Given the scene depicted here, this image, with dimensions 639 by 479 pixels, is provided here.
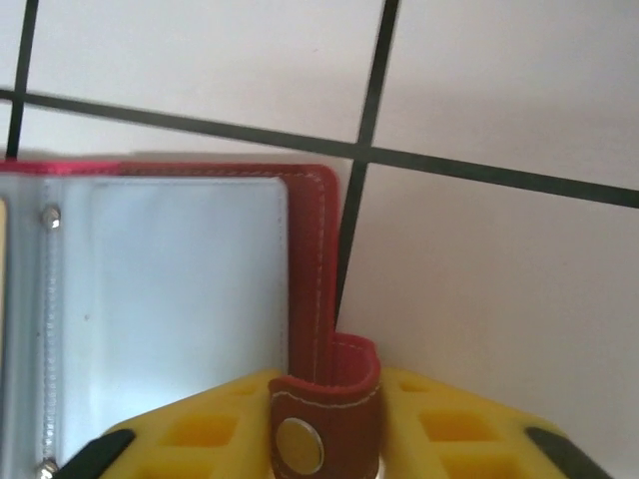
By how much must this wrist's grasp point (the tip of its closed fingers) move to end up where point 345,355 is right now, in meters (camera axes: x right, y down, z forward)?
(0.004, -0.007, 0.002)

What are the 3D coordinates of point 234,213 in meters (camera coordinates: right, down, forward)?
(-0.021, -0.008, 0.097)

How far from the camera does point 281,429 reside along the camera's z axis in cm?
7.6

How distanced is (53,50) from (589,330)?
0.513ft

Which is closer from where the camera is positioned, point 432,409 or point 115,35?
point 432,409

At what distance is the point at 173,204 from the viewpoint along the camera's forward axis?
10.0cm

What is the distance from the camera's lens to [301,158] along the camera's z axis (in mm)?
99

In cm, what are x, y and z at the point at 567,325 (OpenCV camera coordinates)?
(5.7, 1.9, 9.0)

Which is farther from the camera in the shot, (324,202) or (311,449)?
(324,202)

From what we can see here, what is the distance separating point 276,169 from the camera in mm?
99

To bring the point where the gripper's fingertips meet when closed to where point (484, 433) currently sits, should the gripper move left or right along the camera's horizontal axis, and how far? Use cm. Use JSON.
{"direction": "right", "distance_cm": 2.6}

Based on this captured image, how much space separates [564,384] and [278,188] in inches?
3.20

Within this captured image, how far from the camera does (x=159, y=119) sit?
105 millimetres

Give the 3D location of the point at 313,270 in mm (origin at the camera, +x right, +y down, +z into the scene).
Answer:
(-2, 7, 97)

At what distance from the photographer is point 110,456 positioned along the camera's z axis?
0.188ft

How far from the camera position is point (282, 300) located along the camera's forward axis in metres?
0.096

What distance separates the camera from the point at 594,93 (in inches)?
3.44

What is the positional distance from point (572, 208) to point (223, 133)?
0.086 meters

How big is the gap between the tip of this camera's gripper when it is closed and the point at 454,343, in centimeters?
3.2

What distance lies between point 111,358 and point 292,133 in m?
0.076

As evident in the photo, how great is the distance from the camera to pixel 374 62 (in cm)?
9.5

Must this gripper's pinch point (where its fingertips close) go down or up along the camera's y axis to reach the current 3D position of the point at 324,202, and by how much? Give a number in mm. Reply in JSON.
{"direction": "up", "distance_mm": 45}

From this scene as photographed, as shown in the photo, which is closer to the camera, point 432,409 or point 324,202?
point 432,409

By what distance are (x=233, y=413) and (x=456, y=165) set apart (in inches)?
2.84

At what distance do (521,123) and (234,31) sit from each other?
74 millimetres
